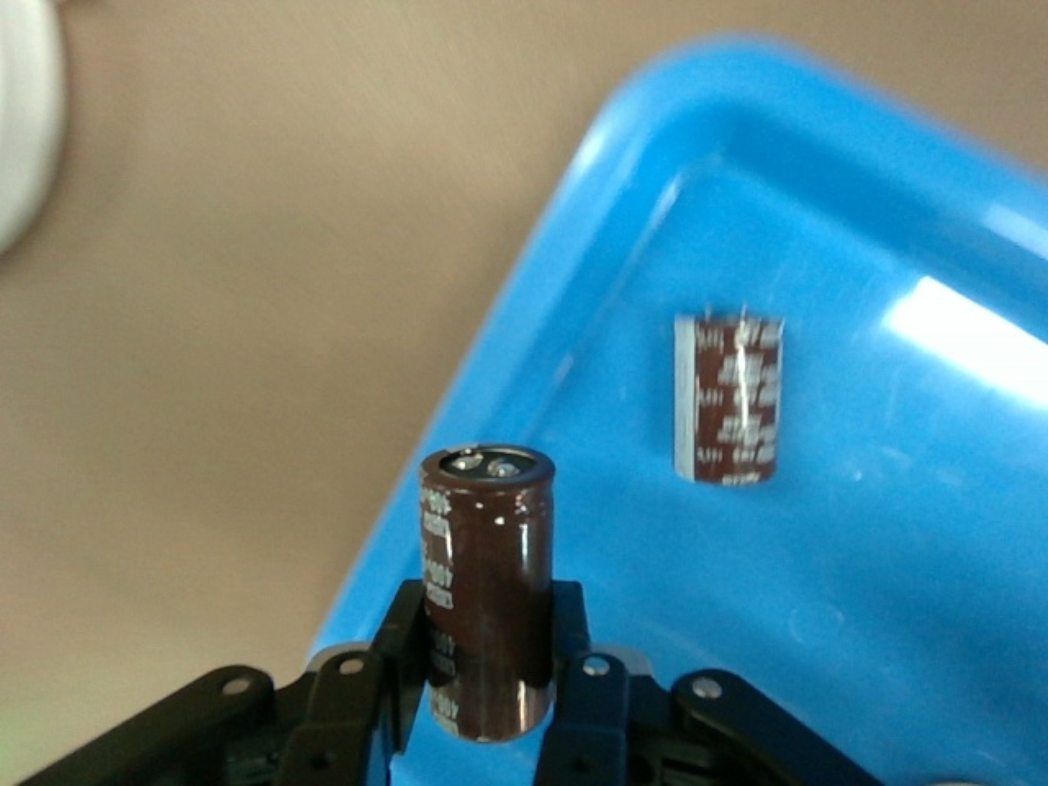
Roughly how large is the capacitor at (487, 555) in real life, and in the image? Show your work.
Real span ~ 6.5 cm
Edge pixels: (487, 446), (487, 742)
Span in pixels = 742 - 446 = 296 px
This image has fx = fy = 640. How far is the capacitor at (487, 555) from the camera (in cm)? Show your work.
Distance = focal length * real span / span in pixels = 640 * 6.5 / 296 = 14.1 cm
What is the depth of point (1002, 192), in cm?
15.0
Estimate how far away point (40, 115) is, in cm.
23.7
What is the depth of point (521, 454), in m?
0.143
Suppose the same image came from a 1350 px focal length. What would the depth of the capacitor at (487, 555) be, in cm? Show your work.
Distance = focal length * real span / span in pixels = 1350 * 6.5 / 296 = 29.6 cm
